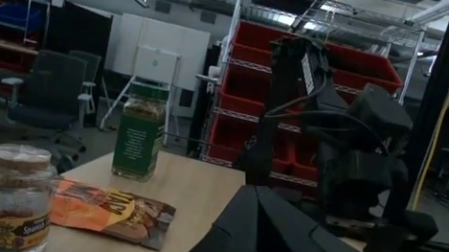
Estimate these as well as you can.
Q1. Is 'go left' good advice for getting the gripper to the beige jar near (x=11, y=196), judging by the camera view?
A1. yes

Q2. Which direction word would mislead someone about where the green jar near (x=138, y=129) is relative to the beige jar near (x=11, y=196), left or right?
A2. left

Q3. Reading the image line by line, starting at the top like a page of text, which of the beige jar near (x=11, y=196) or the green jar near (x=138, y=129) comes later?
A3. the beige jar

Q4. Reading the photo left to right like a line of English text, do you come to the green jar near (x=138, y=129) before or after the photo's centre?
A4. before

